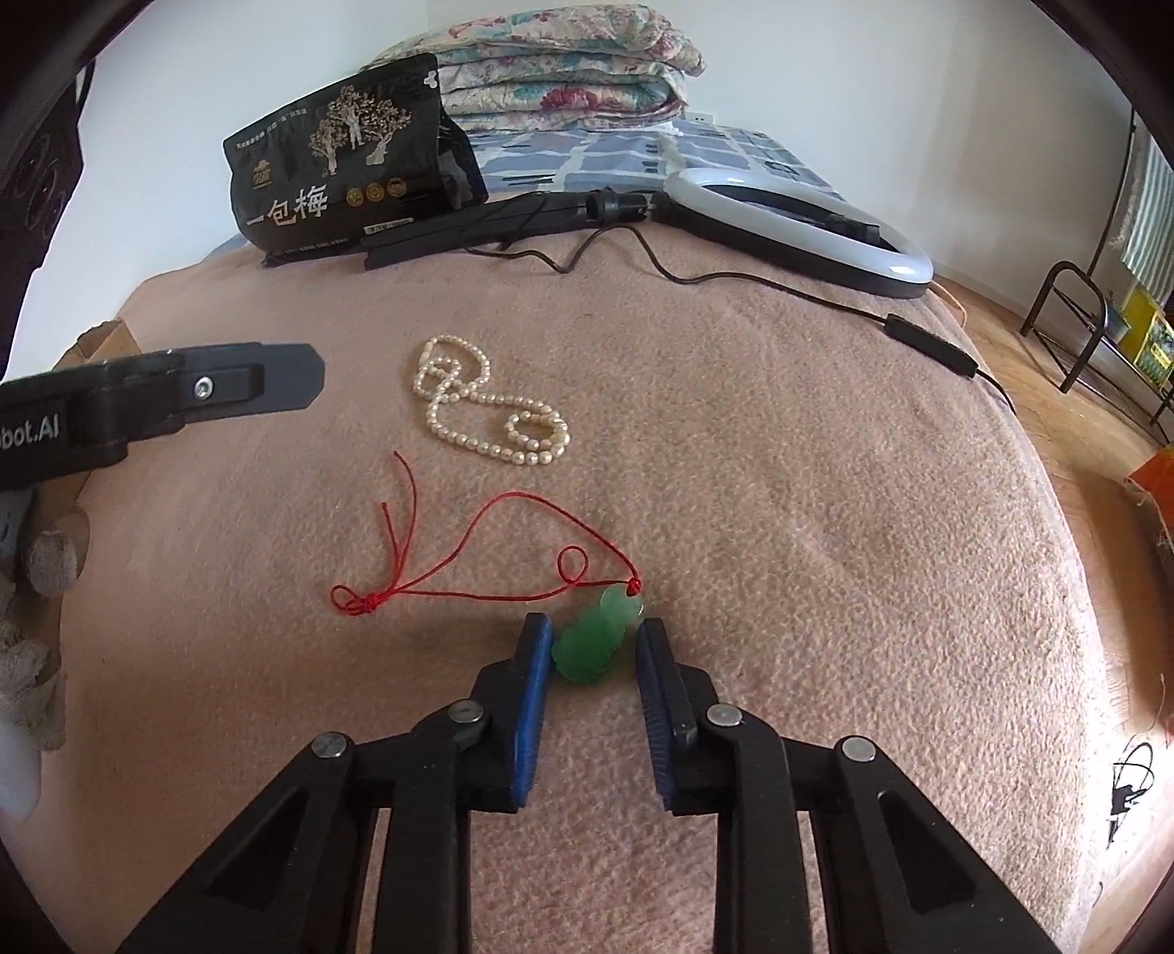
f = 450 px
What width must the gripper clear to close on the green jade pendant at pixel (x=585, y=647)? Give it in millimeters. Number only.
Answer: 14
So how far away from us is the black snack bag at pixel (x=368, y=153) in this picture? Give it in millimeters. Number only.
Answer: 221
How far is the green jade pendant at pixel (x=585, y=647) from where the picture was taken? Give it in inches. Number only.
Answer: 4.5
